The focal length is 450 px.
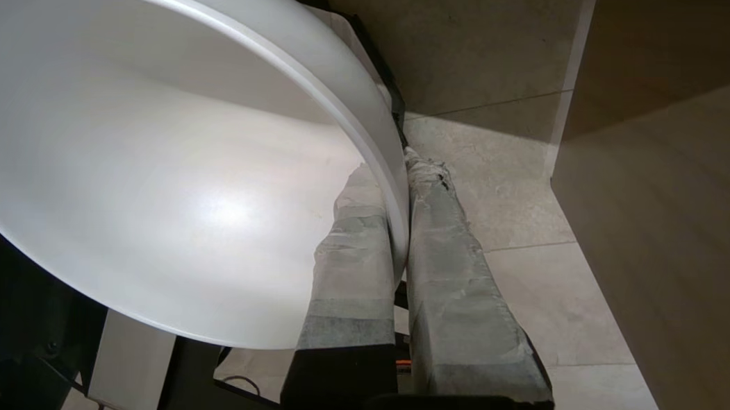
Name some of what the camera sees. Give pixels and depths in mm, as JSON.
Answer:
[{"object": "dish", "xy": [142, 166], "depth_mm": 182}, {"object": "open cabinet door", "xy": [690, 235], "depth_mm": 377}]

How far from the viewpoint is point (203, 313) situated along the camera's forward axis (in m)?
0.191

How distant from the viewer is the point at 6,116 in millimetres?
144

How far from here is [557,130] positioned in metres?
0.825

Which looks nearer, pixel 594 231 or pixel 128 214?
pixel 128 214

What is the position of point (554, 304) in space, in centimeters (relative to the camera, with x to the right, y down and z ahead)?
(41.9, 22.0, 99.4)

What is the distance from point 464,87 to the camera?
0.813 metres

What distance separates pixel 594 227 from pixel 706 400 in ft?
0.995

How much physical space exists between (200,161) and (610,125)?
22.58 inches

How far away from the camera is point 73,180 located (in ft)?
0.555

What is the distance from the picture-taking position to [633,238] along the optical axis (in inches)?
18.95

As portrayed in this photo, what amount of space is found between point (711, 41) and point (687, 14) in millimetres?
64

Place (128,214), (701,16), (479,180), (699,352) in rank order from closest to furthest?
(128,214) < (699,352) < (701,16) < (479,180)

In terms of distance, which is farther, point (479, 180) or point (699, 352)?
point (479, 180)

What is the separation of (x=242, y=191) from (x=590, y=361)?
107.6 cm

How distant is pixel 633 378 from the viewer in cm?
102.9

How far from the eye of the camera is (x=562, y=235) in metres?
0.929

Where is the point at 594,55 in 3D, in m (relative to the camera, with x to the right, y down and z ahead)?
(0.356, -0.231, 0.686)
